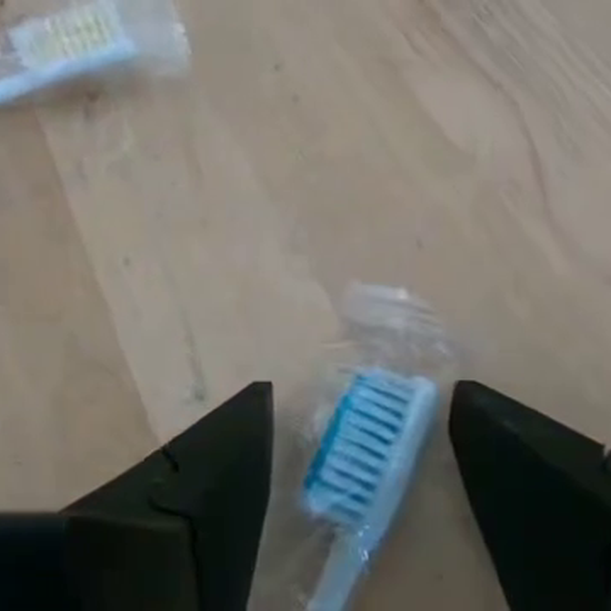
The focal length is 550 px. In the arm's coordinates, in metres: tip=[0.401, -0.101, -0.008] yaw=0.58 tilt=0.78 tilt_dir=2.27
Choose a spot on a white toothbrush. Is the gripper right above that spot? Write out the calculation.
White toothbrush: pixel (384, 416)
Spot straight below the gripper: (363, 401)
Gap right in the image ≈ 0.003 m
Gap up in the image ≈ -0.006 m
Image right, in the arm's axes = (cos(yaw), sin(yaw)) = (cos(0.58), sin(0.58)) = (0.836, 0.548)
Image up, in the arm's axes = (-sin(yaw), cos(yaw)) = (-0.548, 0.836)
Move = gap right * image right + gap up * image up = 0.003 * (0.836, 0.548) + (-0.006) * (-0.548, 0.836) = (0.006, -0.003) m
New position = tip + move = (0.401, -0.101) + (0.006, -0.003) = (0.407, -0.104) m
Length of the move = sqrt(0.006^2 + (-0.003)^2) = 0.007 m
Lined up (within 0.02 m)? 0.007 < 0.02, so yes
